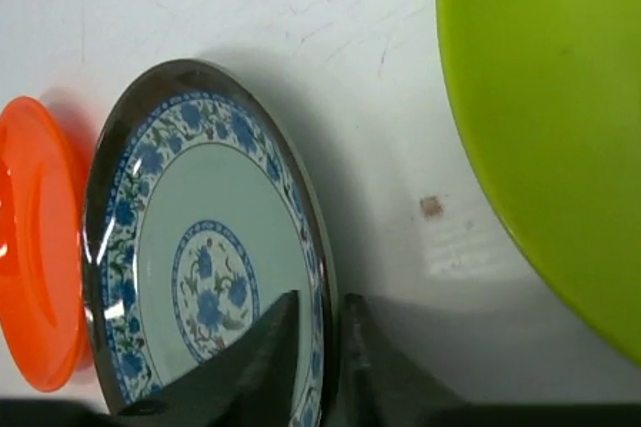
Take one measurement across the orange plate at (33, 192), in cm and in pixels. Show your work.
Physical size ≈ 14.6 cm
Opposite edges: (31, 98), (40, 390)
Size in the image = √((40 − 31)² + (390 − 98)²) = 292 px
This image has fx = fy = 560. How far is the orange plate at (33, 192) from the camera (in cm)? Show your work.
Distance = focal length × physical size / size in the image = 560 × 14.6 / 292 = 28.0 cm
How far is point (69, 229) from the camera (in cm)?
27.2
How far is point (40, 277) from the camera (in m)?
0.304
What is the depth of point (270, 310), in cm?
13.1
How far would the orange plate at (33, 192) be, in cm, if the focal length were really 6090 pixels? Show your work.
Distance = focal length × physical size / size in the image = 6090 × 14.6 / 292 = 304.5 cm
